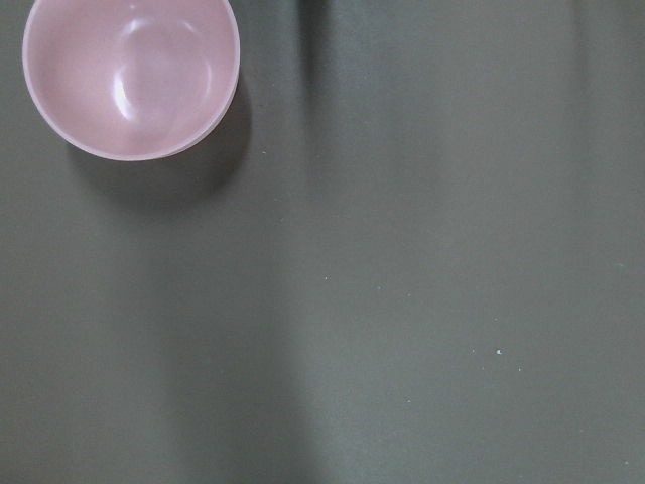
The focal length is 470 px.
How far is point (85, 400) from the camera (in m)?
0.344
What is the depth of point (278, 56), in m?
0.345
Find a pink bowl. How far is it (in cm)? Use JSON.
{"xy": [131, 78], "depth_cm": 34.4}
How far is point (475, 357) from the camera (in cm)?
34.2
